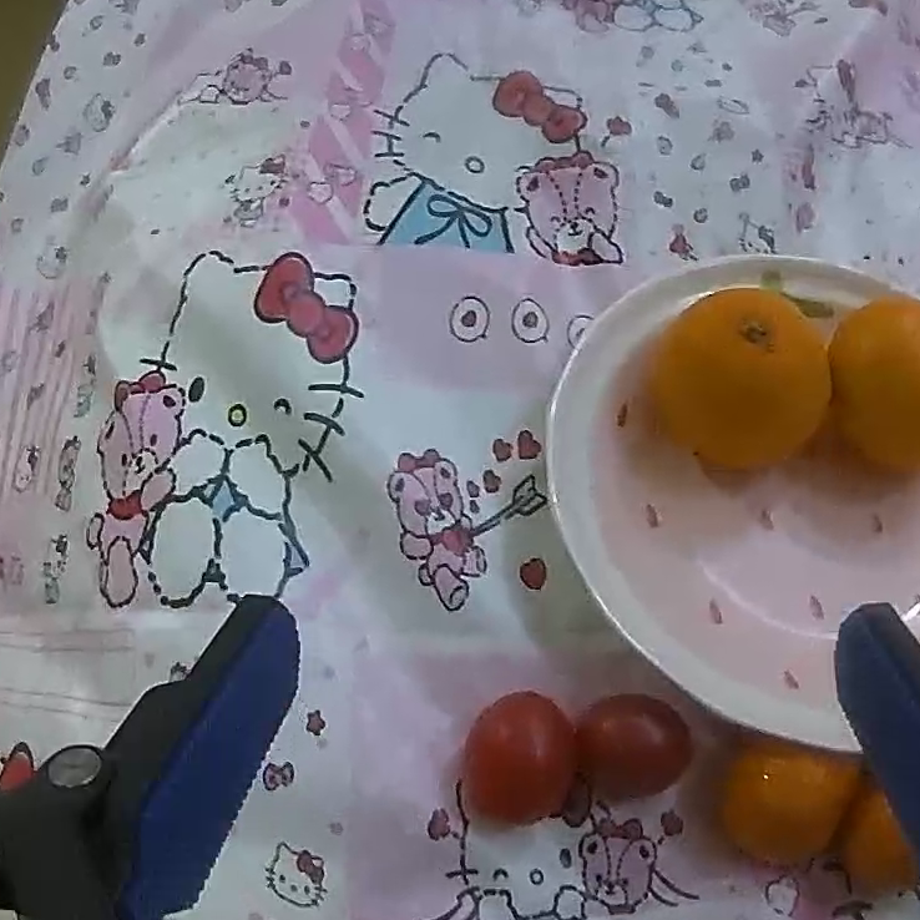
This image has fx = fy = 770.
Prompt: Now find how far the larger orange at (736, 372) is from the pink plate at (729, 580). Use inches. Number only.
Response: 2.7

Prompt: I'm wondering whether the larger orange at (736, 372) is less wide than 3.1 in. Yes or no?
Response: Yes.

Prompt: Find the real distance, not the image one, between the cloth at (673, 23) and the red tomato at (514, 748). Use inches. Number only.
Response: 15.1

